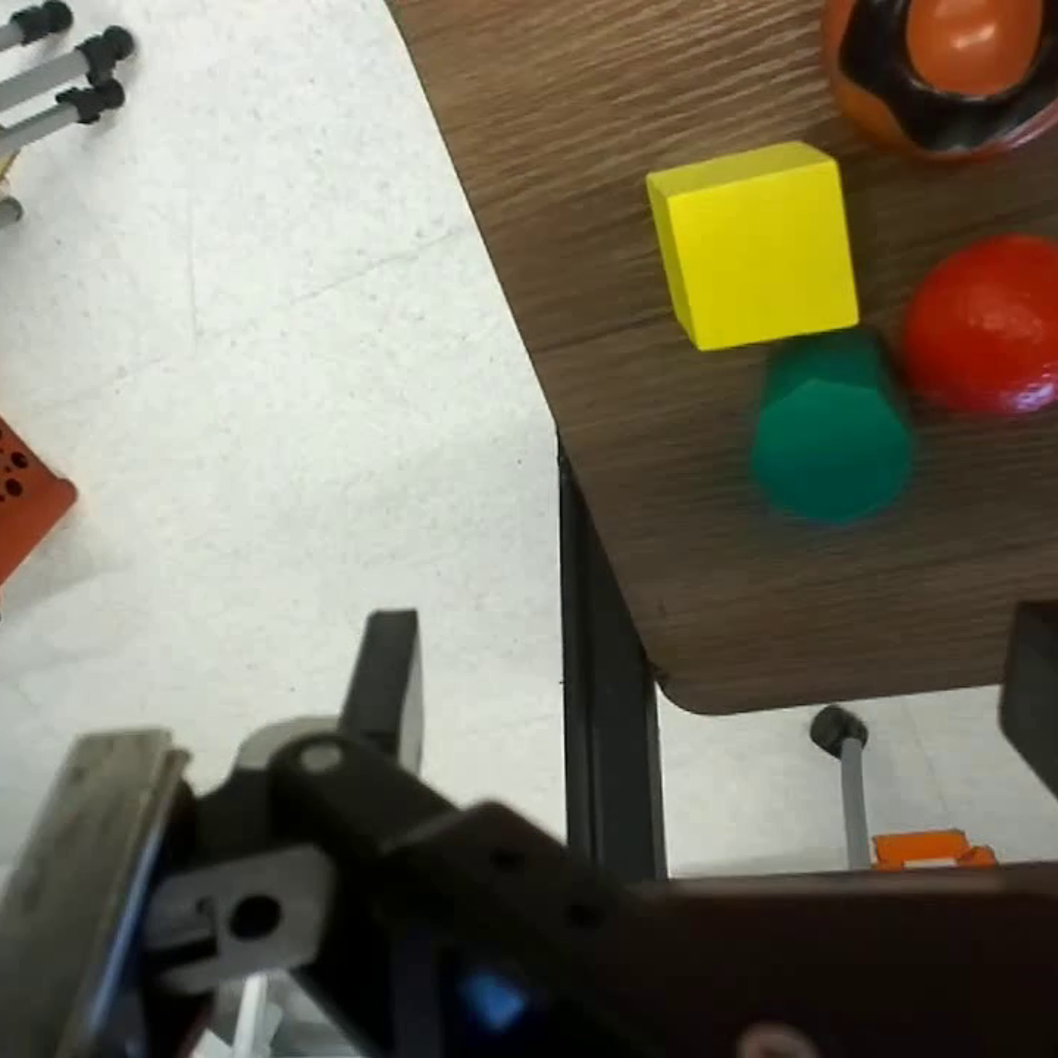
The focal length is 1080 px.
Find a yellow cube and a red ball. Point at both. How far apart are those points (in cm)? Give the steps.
Yellow cube: pixel (750, 207), depth ≈ 24.8 cm
Red ball: pixel (1004, 306), depth ≈ 24.1 cm
Offset in the image plane ≈ 6.0 cm
Depth offset = 24.8 - 24.1 = 0.7 cm
Distance = √(offset in the image plane² + depth offset²) = √(6.0² + 0.7²) = 6.0 cm
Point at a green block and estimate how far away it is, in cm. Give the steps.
Location: (835, 443)
Edges: (804, 340), (849, 521)
Size in the image = √((849 - 804)² + (521 - 340)²) = 187 px
Physical size ≈ 4.7 cm
Depth = focal length · physical size / size in the image = 1080 · 4.7 / 187 = 27.1 cm
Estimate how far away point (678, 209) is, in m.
0.253
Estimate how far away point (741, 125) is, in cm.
26.4
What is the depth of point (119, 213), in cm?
111.2
